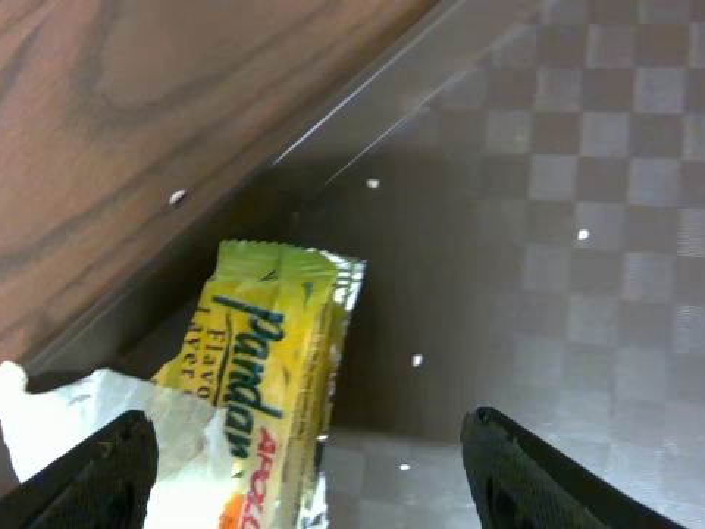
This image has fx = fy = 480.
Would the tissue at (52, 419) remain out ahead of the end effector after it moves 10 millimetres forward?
Yes

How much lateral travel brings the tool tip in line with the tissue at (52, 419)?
Left 69 millimetres

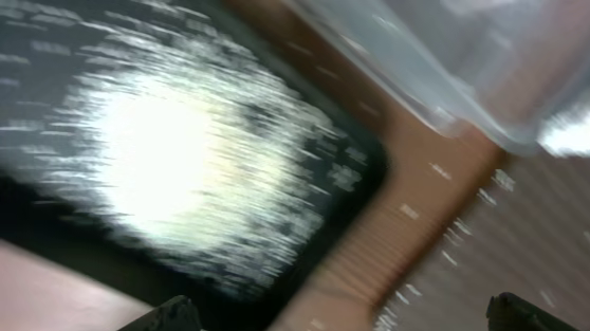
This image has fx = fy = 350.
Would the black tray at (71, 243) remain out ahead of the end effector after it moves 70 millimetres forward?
Yes

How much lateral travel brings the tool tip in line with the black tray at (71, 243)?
Left 188 millimetres

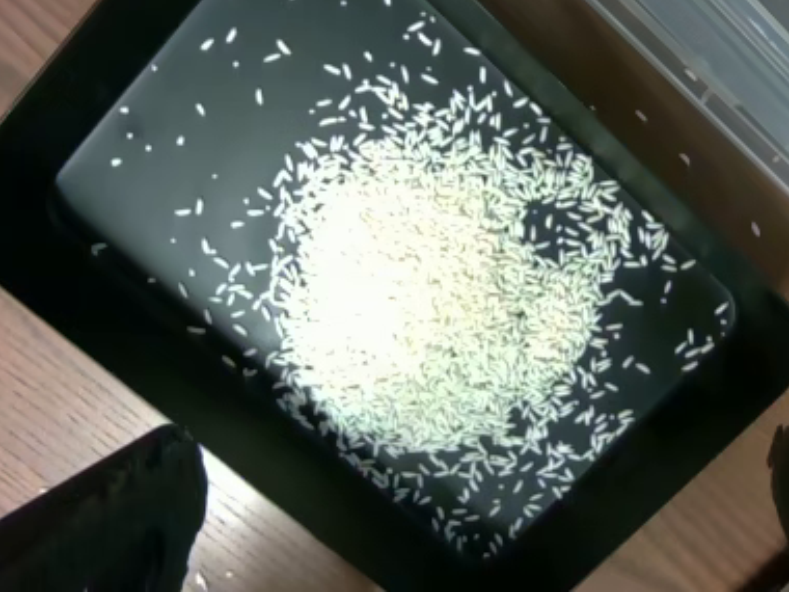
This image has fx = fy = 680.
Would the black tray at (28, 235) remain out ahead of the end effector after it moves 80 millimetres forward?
Yes

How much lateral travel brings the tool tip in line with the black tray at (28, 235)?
Left 177 millimetres

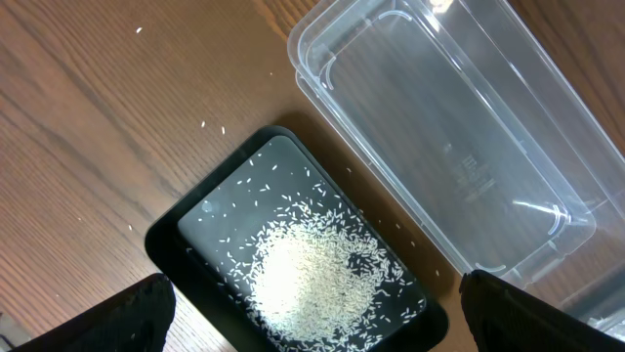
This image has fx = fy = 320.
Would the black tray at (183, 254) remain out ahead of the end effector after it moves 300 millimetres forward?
No

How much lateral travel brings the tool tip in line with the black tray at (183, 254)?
Left 143 millimetres

